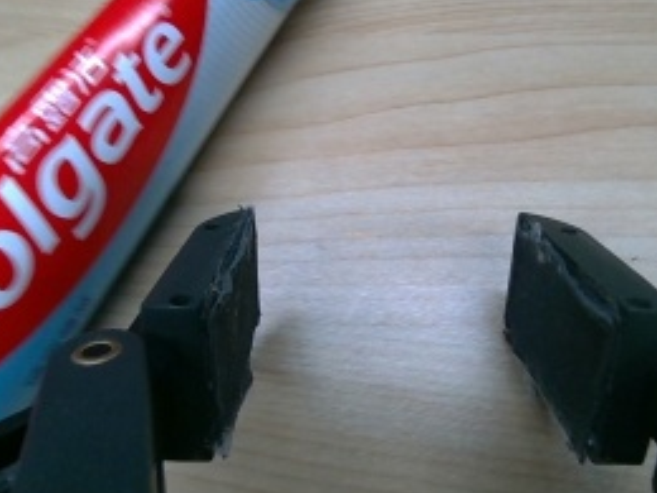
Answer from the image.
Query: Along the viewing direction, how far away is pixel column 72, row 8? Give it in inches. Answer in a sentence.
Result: In camera coordinates, pixel column 72, row 8 has a depth of 6.7 inches.
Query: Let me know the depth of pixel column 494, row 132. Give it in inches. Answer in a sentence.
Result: The camera sees pixel column 494, row 132 at a depth of 5.2 inches.
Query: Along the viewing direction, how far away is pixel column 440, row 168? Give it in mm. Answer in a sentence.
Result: In camera coordinates, pixel column 440, row 168 has a depth of 127 millimeters.
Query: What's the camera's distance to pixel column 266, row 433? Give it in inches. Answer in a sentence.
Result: The z-distance from the camera to pixel column 266, row 433 is 4.1 inches.
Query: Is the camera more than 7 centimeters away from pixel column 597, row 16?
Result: Yep
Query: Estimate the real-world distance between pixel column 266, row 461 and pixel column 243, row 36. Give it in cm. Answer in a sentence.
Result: The estimated distance from pixel column 243, row 36 to pixel column 266, row 461 is 8.8 centimeters.
